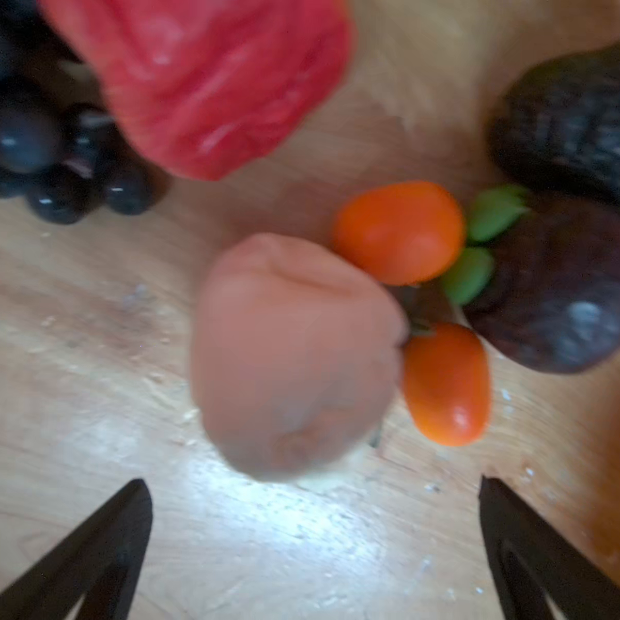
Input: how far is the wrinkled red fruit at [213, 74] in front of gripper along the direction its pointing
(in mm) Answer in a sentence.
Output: The forward distance from the fingertips along the gripper's axis to the wrinkled red fruit at [213, 74] is 29 mm.
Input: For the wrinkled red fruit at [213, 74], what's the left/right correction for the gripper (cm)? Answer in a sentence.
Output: In the left-right direction, the wrinkled red fruit at [213, 74] is displaced from the claw by 2.1 cm to the left.
